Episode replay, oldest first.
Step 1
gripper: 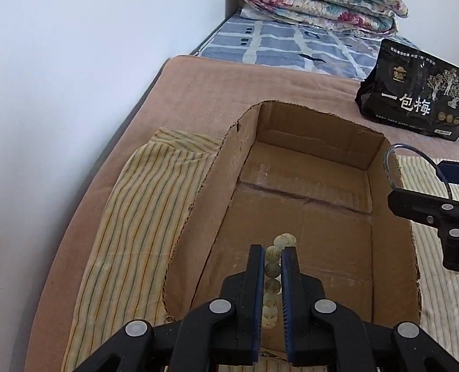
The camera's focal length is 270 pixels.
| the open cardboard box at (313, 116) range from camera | 30.2 cm |
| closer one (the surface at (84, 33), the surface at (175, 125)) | the surface at (84, 33) |
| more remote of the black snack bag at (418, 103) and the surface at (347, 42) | the surface at (347, 42) |
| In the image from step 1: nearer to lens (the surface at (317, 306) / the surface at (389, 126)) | the surface at (317, 306) |
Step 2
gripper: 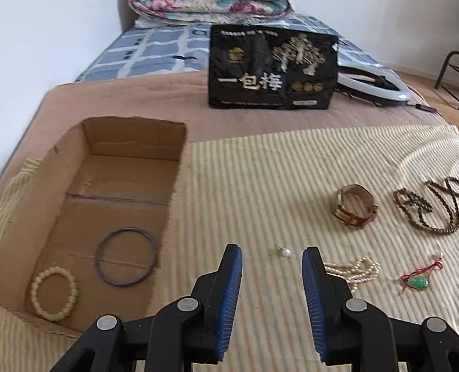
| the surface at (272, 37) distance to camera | 41.1 cm |
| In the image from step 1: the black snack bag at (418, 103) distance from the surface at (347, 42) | 62.5 cm |
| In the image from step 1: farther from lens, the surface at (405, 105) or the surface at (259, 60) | the surface at (259, 60) |
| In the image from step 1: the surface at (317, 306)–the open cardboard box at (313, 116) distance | 27.0 cm |
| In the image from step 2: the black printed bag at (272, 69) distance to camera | 43.9 cm |
